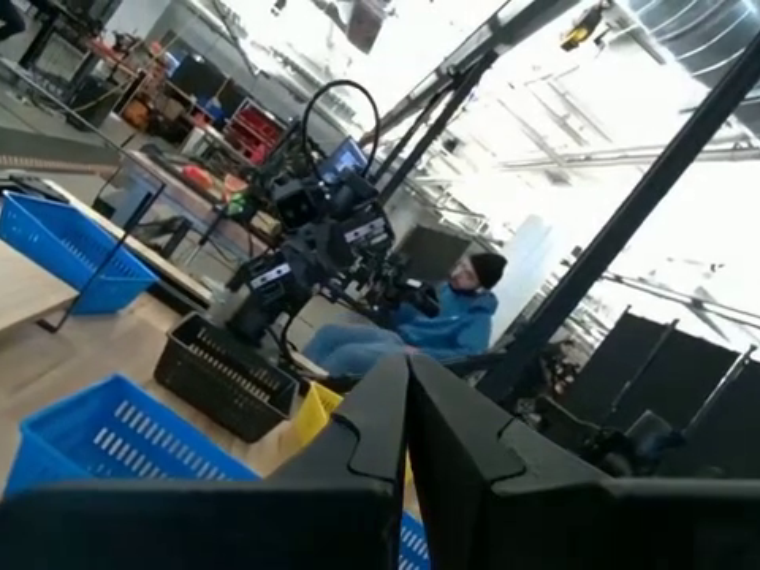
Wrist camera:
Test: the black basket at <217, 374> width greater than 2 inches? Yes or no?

yes

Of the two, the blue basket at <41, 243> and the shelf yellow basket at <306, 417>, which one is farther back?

shelf yellow basket

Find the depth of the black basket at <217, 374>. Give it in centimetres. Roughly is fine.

54

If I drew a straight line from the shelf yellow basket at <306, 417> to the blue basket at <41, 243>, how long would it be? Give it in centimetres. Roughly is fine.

36

